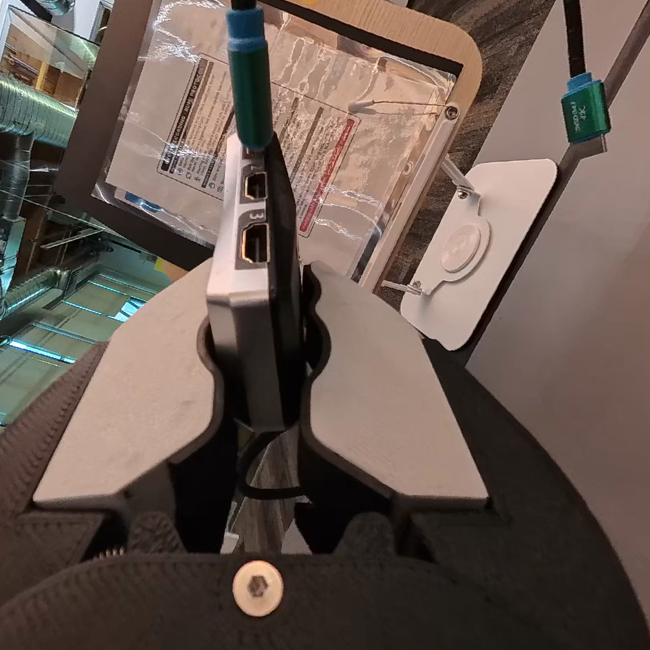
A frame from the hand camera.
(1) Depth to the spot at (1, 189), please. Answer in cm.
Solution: Estimated at 331.9cm.
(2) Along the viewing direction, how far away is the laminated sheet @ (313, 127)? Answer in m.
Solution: Depth: 0.408m.
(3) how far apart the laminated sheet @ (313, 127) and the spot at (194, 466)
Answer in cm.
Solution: ~40.5cm
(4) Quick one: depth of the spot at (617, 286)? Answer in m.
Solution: Roughly 0.357m.
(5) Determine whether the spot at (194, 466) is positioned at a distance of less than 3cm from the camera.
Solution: nope
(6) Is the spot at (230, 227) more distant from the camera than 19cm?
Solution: nope
